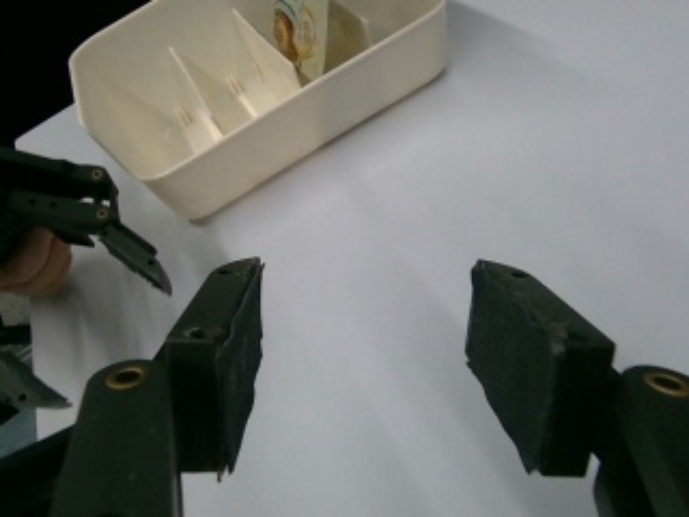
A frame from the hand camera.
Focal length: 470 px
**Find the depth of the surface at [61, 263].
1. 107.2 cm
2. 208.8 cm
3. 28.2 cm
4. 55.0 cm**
3

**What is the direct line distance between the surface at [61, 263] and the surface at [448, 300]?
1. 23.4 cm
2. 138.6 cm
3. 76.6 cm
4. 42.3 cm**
1

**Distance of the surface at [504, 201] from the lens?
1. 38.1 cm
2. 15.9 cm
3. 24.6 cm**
3

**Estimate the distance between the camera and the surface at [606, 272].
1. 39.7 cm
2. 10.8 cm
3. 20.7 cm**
3

